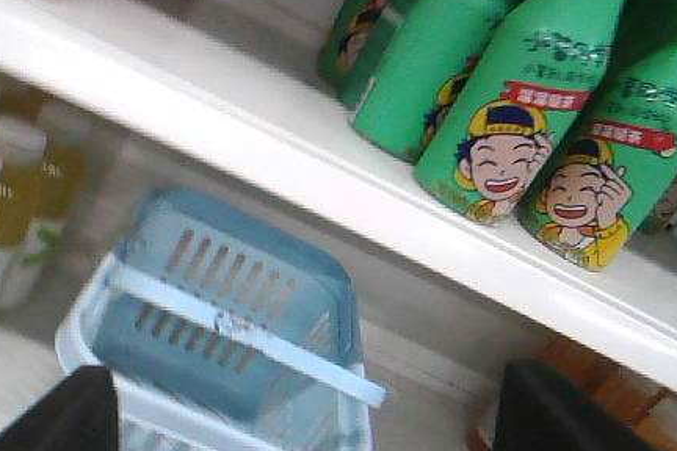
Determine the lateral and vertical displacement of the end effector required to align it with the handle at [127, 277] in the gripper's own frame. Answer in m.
left 0.094 meters, then down 0.108 meters
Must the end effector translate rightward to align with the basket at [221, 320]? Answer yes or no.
no
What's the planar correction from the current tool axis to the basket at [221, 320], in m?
left 0.044 meters, then down 0.128 meters
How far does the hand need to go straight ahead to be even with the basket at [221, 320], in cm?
26.5 centimeters
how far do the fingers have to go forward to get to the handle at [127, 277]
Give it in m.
0.276 meters
